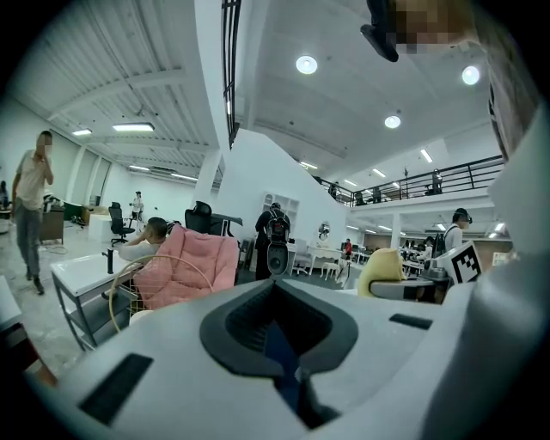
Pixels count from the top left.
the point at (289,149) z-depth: 293.9 inches
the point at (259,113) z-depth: 197.5 inches
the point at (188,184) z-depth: 188.7 inches
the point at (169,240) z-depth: 36.8 inches
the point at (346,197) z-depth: 251.3 inches
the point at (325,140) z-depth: 236.2 inches
